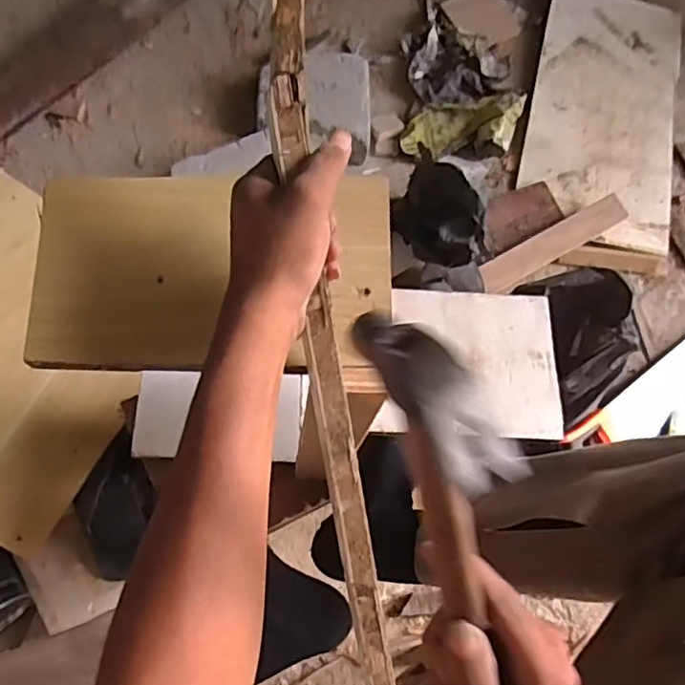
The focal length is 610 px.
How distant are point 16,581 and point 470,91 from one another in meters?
1.145

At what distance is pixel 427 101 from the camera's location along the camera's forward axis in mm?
1207

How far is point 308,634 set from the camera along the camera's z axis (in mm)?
570

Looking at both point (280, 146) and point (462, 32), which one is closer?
point (280, 146)

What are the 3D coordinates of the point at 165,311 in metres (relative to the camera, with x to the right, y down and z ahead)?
(-0.125, -0.021, 0.419)

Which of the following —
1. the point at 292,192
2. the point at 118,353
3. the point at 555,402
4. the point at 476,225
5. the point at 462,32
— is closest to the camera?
the point at 292,192

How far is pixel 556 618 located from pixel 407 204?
71.3cm

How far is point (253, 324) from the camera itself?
327 mm

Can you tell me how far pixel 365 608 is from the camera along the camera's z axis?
396 millimetres

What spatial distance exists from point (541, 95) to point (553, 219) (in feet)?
0.883

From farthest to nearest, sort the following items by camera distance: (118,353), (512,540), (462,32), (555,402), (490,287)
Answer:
(462,32) > (490,287) > (555,402) > (512,540) > (118,353)

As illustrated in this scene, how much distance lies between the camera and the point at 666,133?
1224mm

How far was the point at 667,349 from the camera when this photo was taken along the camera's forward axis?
3.591 ft

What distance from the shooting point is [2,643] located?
31.55 inches

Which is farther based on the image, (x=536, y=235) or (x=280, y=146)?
(x=536, y=235)

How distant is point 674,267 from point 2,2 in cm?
138.0

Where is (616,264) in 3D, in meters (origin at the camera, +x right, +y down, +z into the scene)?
(0.469, -0.130, 1.128)

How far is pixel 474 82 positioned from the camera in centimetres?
122.2

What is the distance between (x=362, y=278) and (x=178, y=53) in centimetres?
100.6

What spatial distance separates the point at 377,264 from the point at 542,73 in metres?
0.991

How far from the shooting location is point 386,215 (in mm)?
462

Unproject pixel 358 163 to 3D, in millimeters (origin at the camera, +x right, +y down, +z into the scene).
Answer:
(24, -317, 1141)

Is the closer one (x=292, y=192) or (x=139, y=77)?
(x=292, y=192)
